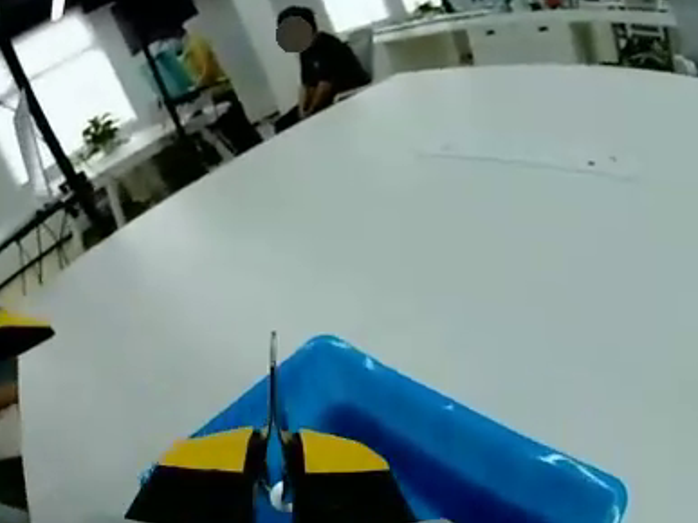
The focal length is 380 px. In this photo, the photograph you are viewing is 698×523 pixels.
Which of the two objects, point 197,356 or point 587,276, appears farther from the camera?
point 197,356

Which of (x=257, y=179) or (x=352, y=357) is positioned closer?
(x=352, y=357)

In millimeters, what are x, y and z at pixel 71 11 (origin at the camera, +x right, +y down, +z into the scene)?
(-2809, -2707, 2587)

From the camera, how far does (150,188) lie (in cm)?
247.2

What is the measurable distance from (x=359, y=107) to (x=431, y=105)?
0.205 m

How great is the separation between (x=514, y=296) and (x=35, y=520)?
14.97 inches

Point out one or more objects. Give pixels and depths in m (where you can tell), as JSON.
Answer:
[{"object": "tweezers", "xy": [276, 408]}, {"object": "container", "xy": [484, 478], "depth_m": 0.141}]

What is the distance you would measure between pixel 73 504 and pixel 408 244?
34.1 cm

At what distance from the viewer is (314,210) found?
0.448 m

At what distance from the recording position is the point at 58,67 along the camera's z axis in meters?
2.697

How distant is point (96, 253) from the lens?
56.3cm

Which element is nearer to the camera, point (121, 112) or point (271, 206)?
point (271, 206)

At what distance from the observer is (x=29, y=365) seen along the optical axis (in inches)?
12.74

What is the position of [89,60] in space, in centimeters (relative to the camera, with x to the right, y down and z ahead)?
(-263.5, -214.8, 290.4)

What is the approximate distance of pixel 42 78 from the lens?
102.60 inches

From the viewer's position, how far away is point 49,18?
244.5 cm

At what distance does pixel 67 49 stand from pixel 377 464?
4.487m

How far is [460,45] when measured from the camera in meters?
3.185
